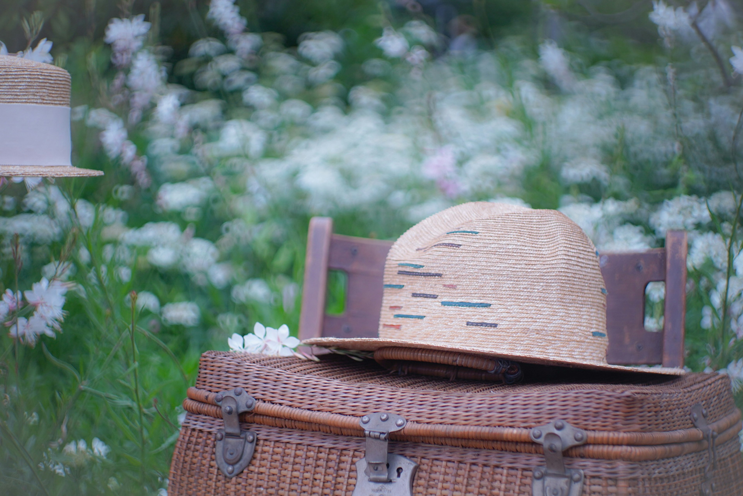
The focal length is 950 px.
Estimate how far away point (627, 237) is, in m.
1.06
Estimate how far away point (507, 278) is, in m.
0.74
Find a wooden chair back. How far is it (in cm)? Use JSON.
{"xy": [611, 264], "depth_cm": 93.1}
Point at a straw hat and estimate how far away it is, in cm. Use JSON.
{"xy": [496, 291], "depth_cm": 73.7}
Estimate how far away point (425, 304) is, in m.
0.76
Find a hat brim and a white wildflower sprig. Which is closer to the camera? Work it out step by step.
Hat brim: pixel (507, 355), depth ≈ 70.8 cm
White wildflower sprig: pixel (265, 341), depth ≈ 86.7 cm
Compare the depths: 70.8 < 86.7
Closer: hat brim
